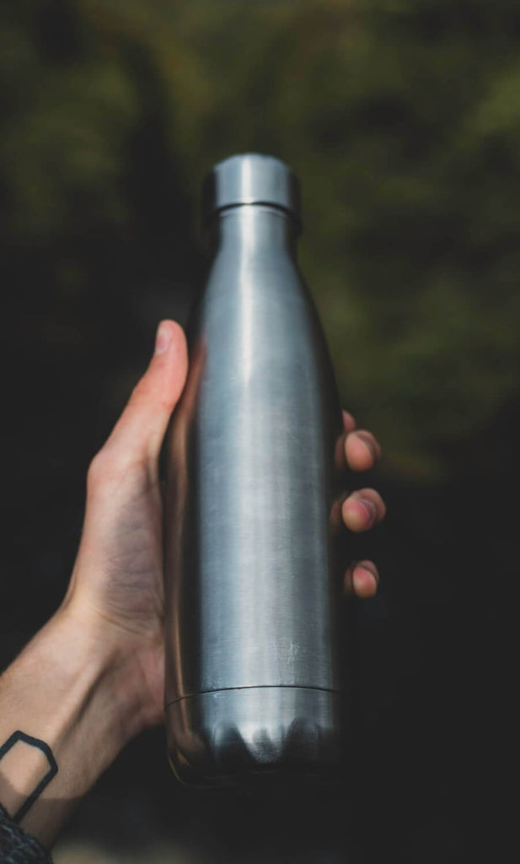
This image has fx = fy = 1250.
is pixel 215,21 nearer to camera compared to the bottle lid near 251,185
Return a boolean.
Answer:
false
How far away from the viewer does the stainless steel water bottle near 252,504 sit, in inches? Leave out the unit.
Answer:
19.8
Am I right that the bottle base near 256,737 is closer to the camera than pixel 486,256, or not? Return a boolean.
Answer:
true
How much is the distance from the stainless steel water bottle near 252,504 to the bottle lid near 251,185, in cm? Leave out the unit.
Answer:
14.6
